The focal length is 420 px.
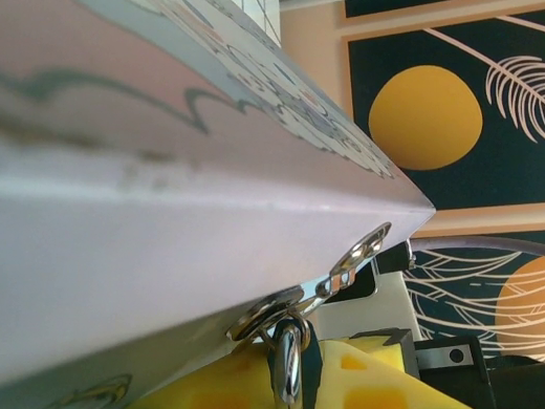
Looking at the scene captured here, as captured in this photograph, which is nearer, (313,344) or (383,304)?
(313,344)

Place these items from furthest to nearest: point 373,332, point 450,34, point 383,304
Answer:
point 450,34 > point 383,304 > point 373,332

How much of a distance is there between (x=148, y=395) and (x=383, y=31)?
2.468 feet

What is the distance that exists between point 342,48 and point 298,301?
712 mm

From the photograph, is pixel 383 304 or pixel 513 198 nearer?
pixel 383 304

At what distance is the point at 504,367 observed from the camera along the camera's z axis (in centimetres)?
22.7

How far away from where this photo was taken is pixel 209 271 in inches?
2.19

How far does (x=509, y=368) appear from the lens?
224 millimetres

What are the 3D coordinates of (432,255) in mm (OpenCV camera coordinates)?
(258, 82, 655)

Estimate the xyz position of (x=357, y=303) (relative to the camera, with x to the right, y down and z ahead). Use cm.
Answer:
(4.4, 5.1, 21.0)

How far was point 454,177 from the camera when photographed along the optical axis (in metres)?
0.66

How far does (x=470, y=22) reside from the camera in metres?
0.67

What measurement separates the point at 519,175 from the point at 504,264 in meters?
0.14

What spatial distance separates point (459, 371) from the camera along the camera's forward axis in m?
0.18

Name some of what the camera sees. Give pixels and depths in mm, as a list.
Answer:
- small metal padlock [288, 359]: 75 mm

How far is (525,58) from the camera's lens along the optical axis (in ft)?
2.12

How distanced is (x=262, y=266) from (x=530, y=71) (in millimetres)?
742

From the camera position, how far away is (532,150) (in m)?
0.63
